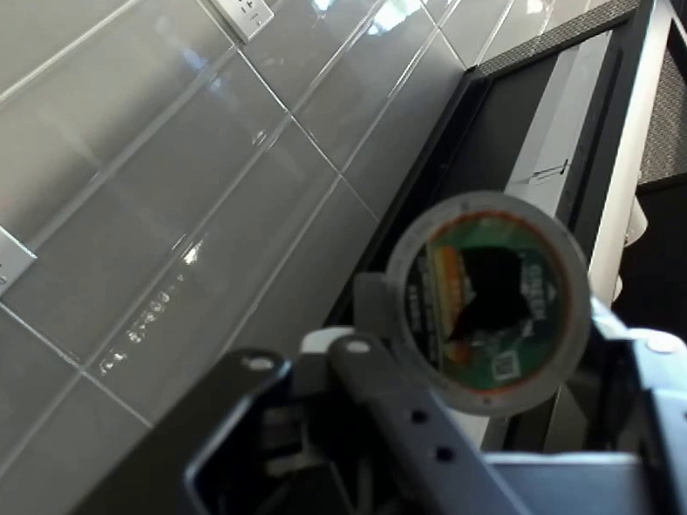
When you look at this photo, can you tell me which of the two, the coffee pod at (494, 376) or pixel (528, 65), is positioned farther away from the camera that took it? The more distant is pixel (528, 65).
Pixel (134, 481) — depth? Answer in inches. Somewhere near 3.4 in.
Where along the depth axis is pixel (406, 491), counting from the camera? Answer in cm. I'd estimate 8.5 cm.
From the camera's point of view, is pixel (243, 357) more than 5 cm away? Yes
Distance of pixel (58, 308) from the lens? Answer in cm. That's 52.1 cm.
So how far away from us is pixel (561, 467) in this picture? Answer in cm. The depth is 9.3 cm.
